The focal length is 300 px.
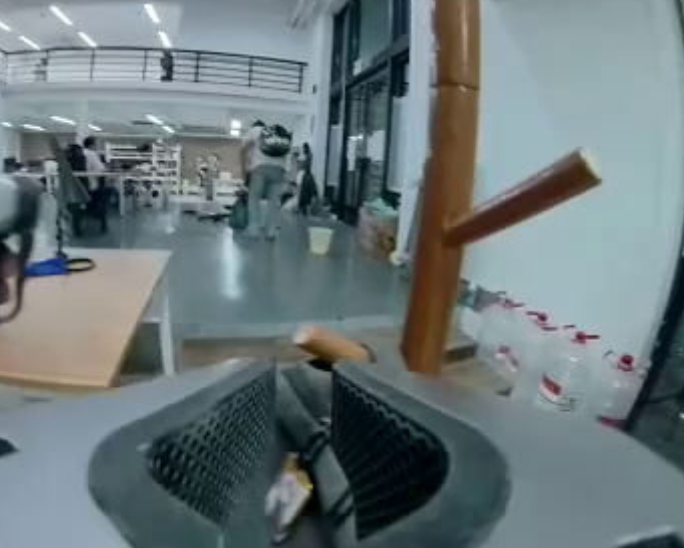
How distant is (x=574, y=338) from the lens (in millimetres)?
1466

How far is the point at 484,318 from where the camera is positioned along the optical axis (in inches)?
80.14

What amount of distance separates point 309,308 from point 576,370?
1676 mm

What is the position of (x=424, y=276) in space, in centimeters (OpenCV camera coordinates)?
(5.1, 0.2, 19.0)

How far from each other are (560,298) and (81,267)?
8.020 ft

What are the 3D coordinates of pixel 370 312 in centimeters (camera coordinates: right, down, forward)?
(20.5, 28.0, 224.1)

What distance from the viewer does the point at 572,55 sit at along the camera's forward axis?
4.261 feet

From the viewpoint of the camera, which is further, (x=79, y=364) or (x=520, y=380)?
(x=520, y=380)

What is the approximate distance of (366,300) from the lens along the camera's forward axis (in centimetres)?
241.1

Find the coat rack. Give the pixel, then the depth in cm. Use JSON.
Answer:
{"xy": [438, 115], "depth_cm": 15.9}

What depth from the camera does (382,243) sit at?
3308mm

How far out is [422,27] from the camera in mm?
2401

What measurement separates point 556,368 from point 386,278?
1.645 meters

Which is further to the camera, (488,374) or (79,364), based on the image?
(488,374)

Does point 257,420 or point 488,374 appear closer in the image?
point 257,420

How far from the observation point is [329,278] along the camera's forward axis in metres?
2.760

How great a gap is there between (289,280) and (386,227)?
1.244m

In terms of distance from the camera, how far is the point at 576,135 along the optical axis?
1425 mm
